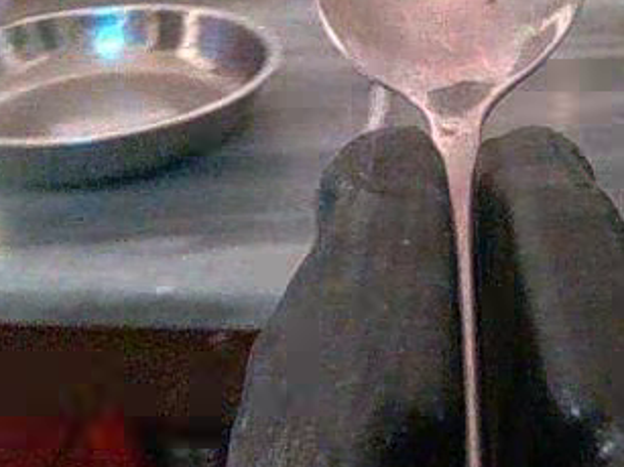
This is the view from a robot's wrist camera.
- Estimate how far the point at (547, 41) lies from the point at (480, 118) in the physical scene. Measure in metres.
- Roughly 0.015 m
- closest to cam between the point at (547, 41) and the point at (90, 260)?
- The point at (547, 41)
- How far apart are the point at (578, 163) and the point at (35, 258) in real space, point to point in metres?
- Roughly 0.231 m
